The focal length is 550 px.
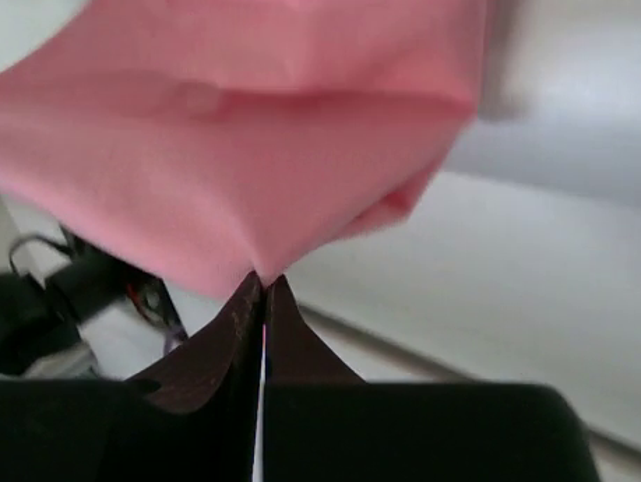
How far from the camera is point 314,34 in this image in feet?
0.700

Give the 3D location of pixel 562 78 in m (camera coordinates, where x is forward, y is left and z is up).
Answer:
(0.179, -0.078, 0.053)

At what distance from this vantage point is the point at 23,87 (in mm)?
242

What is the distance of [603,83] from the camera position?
17.2 centimetres

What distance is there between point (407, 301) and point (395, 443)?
10.26 inches

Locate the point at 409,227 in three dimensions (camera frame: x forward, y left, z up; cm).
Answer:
(25.9, -4.1, 0.7)

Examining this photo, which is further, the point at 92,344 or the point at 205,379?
the point at 92,344

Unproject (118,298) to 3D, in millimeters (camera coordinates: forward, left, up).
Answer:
(532, 200, -56)

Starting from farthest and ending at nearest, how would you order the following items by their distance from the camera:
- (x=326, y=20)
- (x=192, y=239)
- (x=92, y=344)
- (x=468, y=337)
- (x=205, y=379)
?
1. (x=92, y=344)
2. (x=468, y=337)
3. (x=326, y=20)
4. (x=192, y=239)
5. (x=205, y=379)

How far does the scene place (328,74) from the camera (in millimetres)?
214

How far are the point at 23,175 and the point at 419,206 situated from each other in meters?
0.171

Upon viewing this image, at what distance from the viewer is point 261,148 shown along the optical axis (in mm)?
193

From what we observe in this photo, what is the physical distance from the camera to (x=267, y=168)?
0.184m

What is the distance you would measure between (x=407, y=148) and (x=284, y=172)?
4.3 centimetres

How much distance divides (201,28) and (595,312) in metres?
0.204

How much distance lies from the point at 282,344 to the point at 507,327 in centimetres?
18.4

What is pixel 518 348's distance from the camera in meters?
0.256

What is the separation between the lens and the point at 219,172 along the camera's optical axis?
185mm

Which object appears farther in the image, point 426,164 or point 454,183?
point 454,183

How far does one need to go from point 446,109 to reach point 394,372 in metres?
0.173

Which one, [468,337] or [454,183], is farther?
[468,337]

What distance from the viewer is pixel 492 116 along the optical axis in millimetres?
202

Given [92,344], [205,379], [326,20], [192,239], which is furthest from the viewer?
[92,344]
